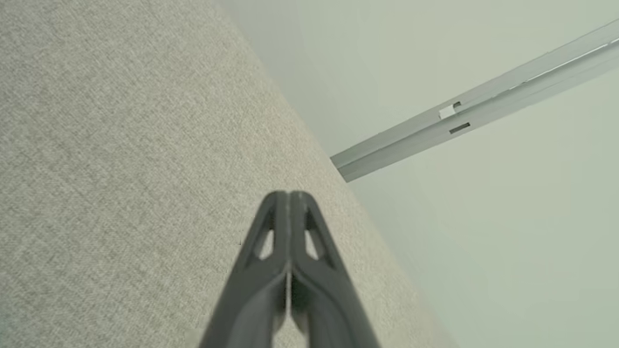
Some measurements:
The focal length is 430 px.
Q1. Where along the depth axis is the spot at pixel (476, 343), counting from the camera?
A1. Approximately 107.4 cm

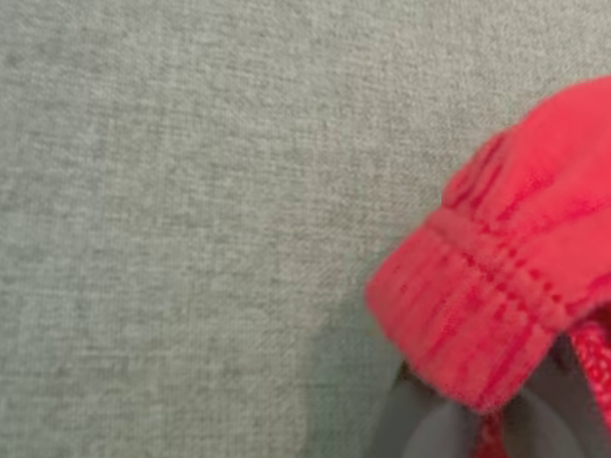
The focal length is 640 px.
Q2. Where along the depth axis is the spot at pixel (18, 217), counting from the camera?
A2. Approximately 11.1 cm

